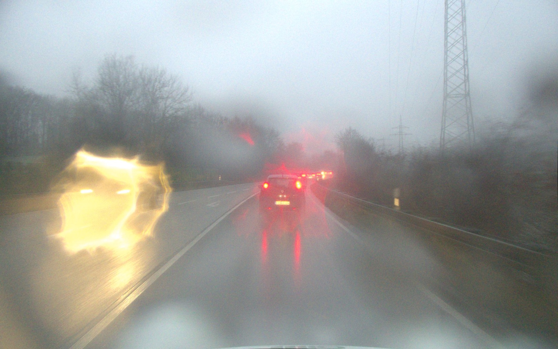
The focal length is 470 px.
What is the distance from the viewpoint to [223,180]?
52.8 m

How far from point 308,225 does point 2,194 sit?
449 inches

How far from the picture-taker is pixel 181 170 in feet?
131

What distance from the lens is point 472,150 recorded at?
48.9ft

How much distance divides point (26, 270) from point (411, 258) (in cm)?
652

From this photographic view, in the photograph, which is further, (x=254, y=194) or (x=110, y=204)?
(x=110, y=204)

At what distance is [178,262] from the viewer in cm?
814

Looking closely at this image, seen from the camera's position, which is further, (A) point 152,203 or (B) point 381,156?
(B) point 381,156

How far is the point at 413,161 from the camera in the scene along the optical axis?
2002cm

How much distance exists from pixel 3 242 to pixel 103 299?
5.80 meters

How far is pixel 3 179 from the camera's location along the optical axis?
57.1ft

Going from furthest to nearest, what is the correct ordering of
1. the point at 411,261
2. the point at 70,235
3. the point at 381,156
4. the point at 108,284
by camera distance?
the point at 381,156 > the point at 70,235 > the point at 411,261 > the point at 108,284

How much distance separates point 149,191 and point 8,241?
8382 mm

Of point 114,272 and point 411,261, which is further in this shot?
point 411,261

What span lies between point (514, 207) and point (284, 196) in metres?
6.90

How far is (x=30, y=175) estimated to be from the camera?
1920 centimetres

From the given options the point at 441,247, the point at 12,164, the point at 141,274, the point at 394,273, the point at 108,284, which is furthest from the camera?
the point at 12,164

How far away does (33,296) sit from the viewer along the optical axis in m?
5.83

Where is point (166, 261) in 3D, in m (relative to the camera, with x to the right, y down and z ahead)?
(-2.04, 1.48, 8.18)

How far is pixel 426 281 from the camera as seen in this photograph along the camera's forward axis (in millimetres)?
6679

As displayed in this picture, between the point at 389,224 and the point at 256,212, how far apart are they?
437 cm

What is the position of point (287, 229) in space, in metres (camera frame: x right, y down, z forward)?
(0.13, 1.79, 15.39)

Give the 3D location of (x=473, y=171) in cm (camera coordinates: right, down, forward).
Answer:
(591, 0, 1462)
